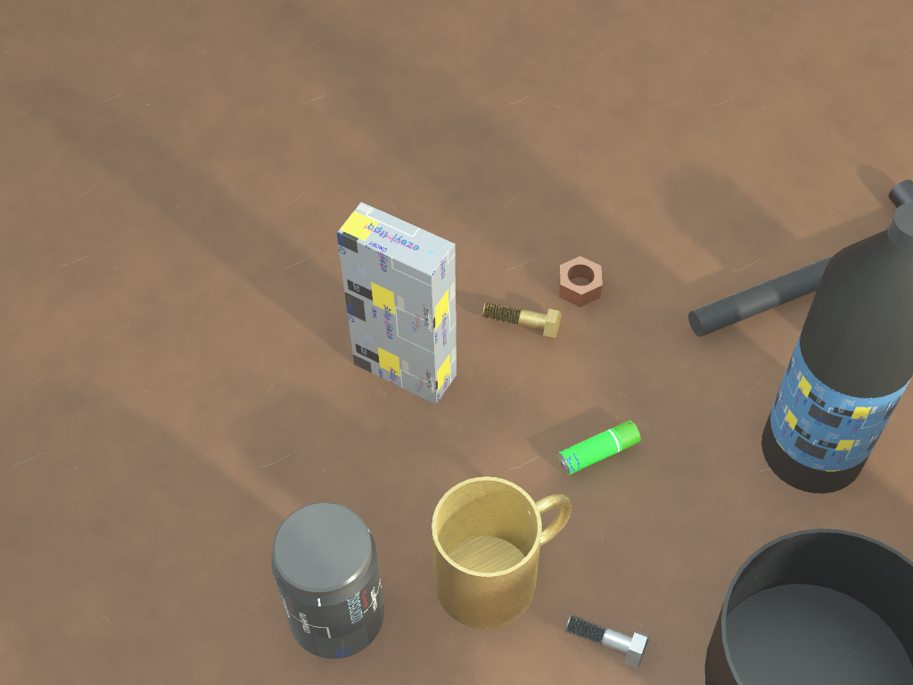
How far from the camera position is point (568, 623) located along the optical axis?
39.87 inches

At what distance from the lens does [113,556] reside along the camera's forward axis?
3.504 feet

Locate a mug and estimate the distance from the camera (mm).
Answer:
(490,543), 1068 mm

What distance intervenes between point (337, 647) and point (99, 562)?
22.1 cm

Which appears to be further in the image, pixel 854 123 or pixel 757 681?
pixel 854 123

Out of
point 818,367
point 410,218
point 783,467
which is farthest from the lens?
point 410,218

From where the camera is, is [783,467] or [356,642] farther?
[783,467]

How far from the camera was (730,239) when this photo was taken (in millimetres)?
1246

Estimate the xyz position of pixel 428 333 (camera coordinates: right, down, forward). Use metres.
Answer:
(-0.023, -0.008, 1.056)

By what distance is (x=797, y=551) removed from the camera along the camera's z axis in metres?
0.996

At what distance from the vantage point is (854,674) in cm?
100.4

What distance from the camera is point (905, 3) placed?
1427mm

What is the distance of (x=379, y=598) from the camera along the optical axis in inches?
38.87

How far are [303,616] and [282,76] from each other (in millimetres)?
645

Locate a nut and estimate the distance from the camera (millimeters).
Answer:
(582,271), 1214 millimeters

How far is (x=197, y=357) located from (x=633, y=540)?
422 millimetres

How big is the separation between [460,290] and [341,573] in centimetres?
37.6

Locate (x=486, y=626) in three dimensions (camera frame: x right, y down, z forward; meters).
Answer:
(0.024, 0.225, 1.026)

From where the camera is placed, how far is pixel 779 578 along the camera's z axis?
1.033m
